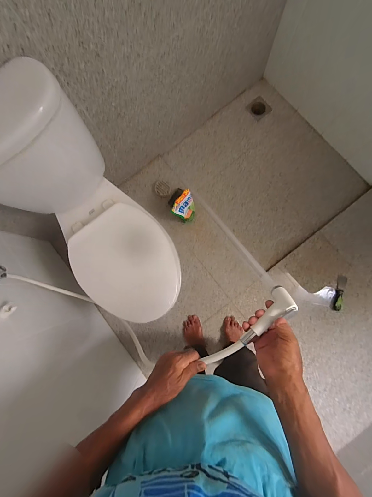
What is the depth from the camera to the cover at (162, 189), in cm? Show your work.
Edges: (162, 180), (162, 197)
True size parallel to the image plane: about 9.6 cm
Size in pixels = 197 - 180 = 17 px
Focal length: about 220 px
Depth = focal length * true size / size in pixels = 220 * 9.6 / 17 = 124.2 cm
